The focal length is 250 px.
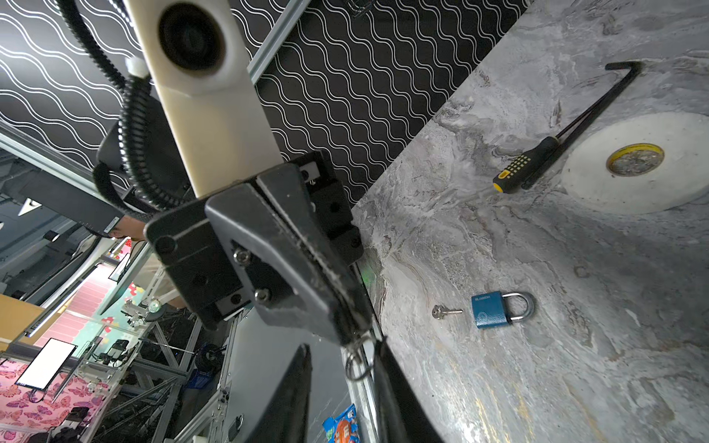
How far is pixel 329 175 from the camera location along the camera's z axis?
153 millimetres

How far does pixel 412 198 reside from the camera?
0.53 metres

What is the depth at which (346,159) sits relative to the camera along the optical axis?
0.71 metres

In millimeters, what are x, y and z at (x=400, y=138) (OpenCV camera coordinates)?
(166, -209, 715)

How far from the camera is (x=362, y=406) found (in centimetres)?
35.9

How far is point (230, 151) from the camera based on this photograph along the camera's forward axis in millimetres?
123

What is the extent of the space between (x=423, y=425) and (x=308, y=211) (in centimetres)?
6.7

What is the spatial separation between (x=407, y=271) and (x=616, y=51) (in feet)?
1.40

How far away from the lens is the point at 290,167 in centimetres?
11.8

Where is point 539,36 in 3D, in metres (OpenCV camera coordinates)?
(0.392, -0.332, 0.491)

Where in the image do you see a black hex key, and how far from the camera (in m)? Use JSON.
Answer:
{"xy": [598, 111], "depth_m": 0.327}

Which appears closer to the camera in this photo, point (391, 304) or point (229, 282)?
point (229, 282)

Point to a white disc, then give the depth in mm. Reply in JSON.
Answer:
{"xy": [614, 192], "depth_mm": 265}

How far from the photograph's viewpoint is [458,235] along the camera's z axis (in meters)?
0.39

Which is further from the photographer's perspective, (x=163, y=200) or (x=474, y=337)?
(x=474, y=337)

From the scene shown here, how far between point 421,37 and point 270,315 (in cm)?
71.8

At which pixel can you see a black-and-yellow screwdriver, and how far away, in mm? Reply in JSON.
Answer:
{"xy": [526, 164], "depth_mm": 345}

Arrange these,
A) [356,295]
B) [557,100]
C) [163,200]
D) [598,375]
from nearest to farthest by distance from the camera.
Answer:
[356,295] → [163,200] → [598,375] → [557,100]

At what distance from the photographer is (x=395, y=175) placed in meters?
0.63

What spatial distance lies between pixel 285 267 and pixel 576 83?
20.47 inches
